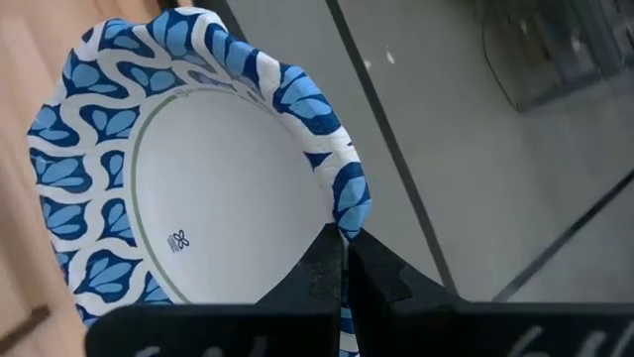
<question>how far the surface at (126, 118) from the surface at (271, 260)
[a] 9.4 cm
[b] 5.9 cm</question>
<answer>a</answer>
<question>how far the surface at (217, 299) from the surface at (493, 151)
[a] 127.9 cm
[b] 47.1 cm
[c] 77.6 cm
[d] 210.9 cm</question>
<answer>d</answer>
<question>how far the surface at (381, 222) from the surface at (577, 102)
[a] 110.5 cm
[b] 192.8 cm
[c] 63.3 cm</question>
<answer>b</answer>
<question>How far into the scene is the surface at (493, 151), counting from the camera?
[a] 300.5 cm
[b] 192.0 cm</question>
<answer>b</answer>
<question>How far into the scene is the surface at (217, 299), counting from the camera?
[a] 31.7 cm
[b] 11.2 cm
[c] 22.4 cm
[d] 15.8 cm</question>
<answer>d</answer>
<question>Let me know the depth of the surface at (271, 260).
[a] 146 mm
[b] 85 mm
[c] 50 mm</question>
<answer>a</answer>
